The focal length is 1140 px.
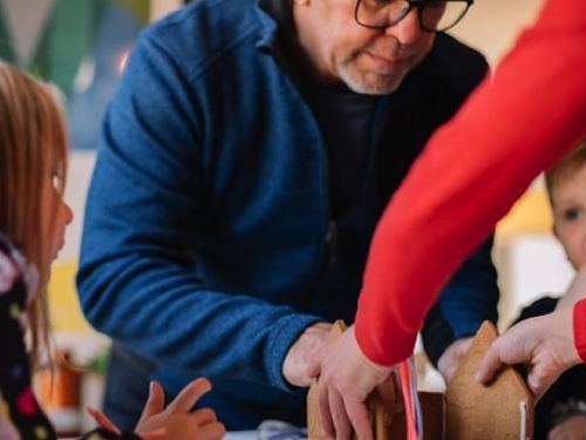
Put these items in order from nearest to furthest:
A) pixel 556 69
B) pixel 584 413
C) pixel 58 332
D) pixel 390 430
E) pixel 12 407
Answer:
pixel 556 69 < pixel 12 407 < pixel 390 430 < pixel 584 413 < pixel 58 332

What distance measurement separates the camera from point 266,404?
1.49 metres

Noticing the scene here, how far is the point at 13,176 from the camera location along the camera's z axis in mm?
934

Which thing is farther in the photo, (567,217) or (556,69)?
(567,217)

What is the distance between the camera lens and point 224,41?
146cm

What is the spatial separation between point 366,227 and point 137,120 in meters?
0.34

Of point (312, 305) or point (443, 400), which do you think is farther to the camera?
point (312, 305)

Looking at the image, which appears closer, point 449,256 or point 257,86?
point 449,256

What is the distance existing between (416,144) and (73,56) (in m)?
2.01

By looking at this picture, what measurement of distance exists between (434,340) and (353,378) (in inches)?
21.9

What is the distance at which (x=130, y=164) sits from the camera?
1406 mm

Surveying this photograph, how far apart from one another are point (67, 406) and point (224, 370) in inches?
84.0

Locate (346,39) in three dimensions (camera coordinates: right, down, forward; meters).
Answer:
(0.06, -0.22, 1.38)

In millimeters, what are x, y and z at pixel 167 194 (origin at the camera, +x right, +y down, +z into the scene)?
(-154, -32, 1395)

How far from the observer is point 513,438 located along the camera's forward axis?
1125 mm

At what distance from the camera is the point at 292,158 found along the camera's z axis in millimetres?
1454

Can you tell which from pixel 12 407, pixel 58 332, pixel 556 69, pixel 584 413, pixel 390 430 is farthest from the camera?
pixel 58 332

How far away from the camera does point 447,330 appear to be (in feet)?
5.12

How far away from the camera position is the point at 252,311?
127 centimetres

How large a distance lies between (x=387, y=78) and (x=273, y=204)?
218 mm

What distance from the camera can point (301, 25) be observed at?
1.47 m

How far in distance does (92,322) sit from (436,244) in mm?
731

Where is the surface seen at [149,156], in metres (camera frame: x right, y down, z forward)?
(-0.18, -0.08, 1.40)
